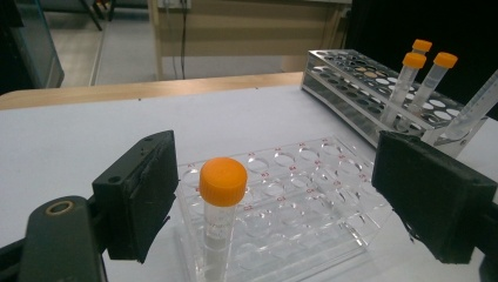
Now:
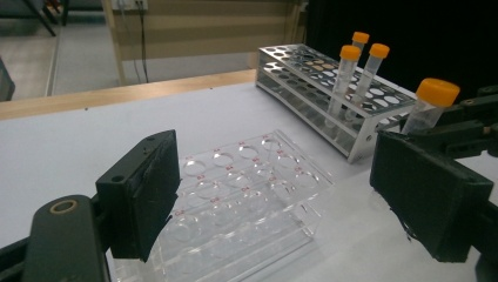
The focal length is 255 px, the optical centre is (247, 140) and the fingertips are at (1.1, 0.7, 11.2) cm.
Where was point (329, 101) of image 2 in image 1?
[382, 110]
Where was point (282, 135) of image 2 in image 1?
[342, 140]
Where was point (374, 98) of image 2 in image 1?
[434, 109]
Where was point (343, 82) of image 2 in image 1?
[401, 91]
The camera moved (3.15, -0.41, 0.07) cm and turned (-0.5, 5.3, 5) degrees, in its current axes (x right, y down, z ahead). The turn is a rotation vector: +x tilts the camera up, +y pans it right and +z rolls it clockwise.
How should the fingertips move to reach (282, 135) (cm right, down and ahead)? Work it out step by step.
Match in image 1: (342, 140)
Lens distortion: small
With the camera's turn undone = (342, 140) rotated by (0.5, -5.3, -5) degrees = (316, 131)
Shift in x = 316 - 282 = 34 px
Pixels from centre = 316 - 247 = 69 px
Depth = (focal length × move right - pixels from centre × move ahead) / shift = (255 × 3.15 - 69 × 0.07) / 34 = (803.25 - 4.83) / 34 = 798.42 / 34 = 23.5 cm
Right of the camera = (x - centre x) × depth / focal length = (282 - 247) × 23.5 / 255 = 3.2 cm
Down from the camera = (y - centre y) × depth / focal length = (135 - 140) × 23.5 / 255 = -0.5 cm
From the fingertips = (right, down, depth) - fingertips = (3.2, -0.5, 23.5) - (1.1, 0.7, 11.2) = (2.1, -1.2, 12.3) cm
Between the fingers? no
